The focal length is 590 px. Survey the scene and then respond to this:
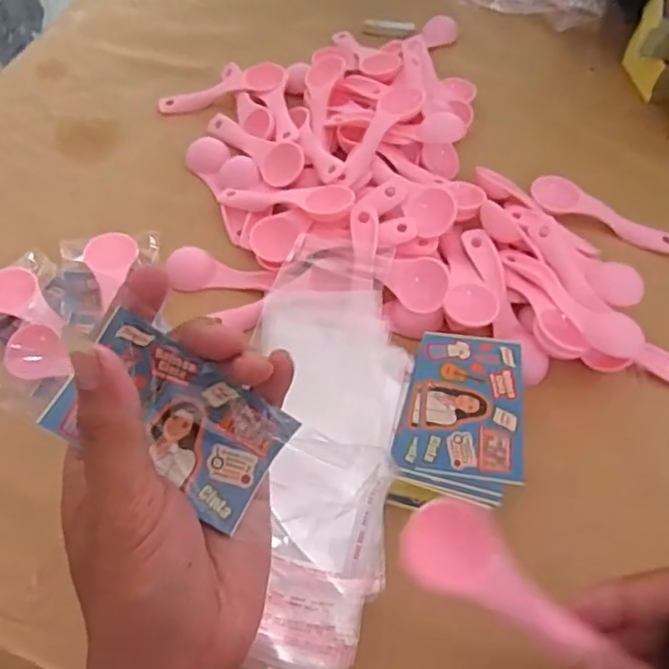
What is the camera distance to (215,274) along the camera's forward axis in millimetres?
426

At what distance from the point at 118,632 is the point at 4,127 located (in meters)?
0.45

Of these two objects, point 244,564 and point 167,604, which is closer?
point 167,604

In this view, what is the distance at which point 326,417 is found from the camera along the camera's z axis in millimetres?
350

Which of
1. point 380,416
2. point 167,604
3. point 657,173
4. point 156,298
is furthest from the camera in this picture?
point 657,173

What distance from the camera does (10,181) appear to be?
46.8 centimetres

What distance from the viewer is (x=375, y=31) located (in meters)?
0.59

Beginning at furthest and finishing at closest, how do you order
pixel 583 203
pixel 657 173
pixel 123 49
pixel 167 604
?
pixel 123 49
pixel 657 173
pixel 583 203
pixel 167 604

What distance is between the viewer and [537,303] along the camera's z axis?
15.24 inches

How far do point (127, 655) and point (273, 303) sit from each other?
22.3 centimetres

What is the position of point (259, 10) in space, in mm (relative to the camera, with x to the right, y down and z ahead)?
(-76, -330, 605)

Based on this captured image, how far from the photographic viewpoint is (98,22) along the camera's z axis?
1.910ft

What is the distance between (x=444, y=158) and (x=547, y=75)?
170mm

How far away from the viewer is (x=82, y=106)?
52.0cm

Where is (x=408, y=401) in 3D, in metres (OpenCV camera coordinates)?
(0.044, 0.040, 0.353)

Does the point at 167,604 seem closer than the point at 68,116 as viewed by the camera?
Yes

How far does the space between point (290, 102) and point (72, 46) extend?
22.6cm

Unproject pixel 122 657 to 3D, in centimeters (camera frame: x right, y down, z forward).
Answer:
(-7.7, 11.8, 21.6)

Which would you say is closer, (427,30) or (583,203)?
(583,203)

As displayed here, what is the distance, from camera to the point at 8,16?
3.694 ft

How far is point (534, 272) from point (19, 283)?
1.149 feet

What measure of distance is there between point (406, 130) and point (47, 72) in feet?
1.12

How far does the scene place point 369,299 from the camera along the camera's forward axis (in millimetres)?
398
